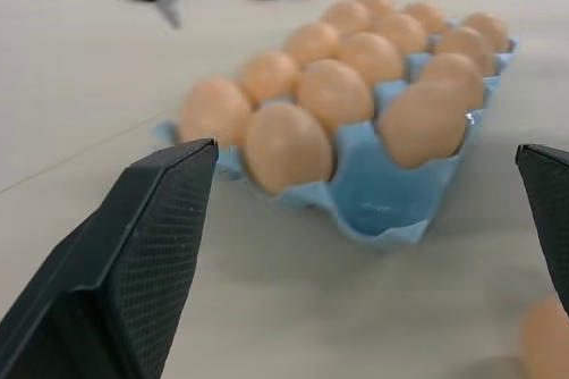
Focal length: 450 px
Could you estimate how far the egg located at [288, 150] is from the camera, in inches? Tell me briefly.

The egg located at [288, 150] sits 7.5 in from the camera.

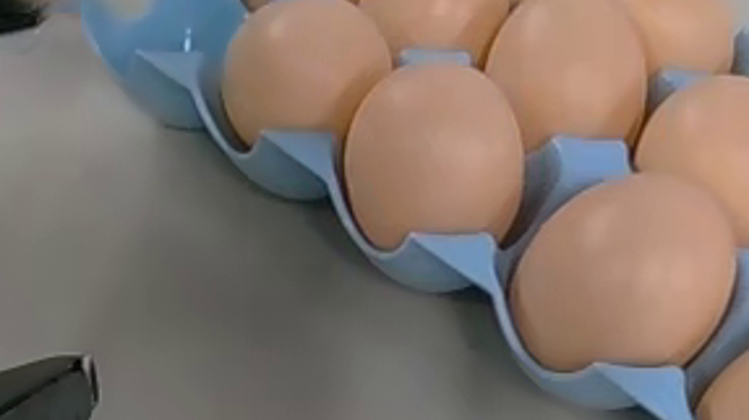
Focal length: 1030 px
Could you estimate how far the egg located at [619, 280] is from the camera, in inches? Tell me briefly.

The egg located at [619, 280] sits 7.9 in from the camera.

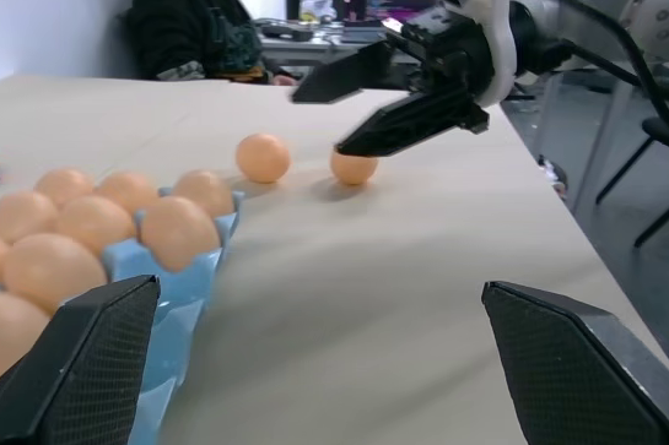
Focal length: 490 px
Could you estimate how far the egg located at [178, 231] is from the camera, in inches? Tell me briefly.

The egg located at [178, 231] sits 10.0 in from the camera.

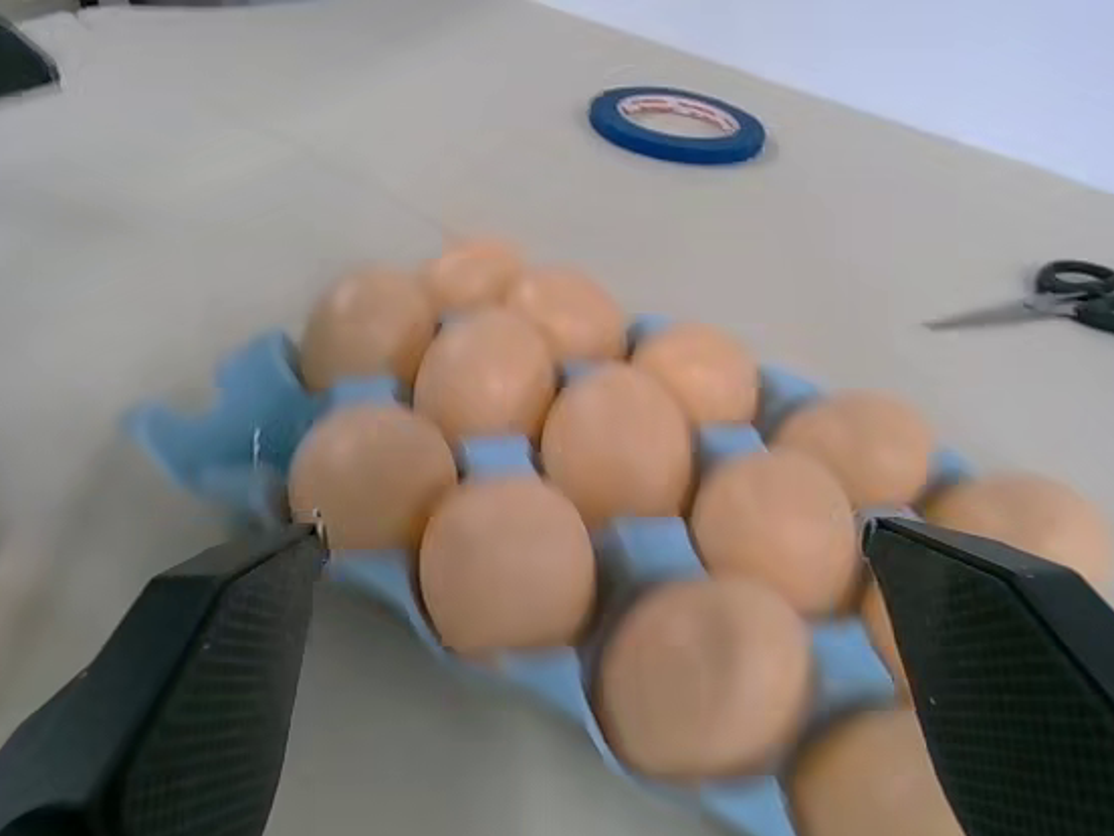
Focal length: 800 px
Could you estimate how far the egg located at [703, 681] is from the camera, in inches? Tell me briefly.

The egg located at [703, 681] sits 6.3 in from the camera.

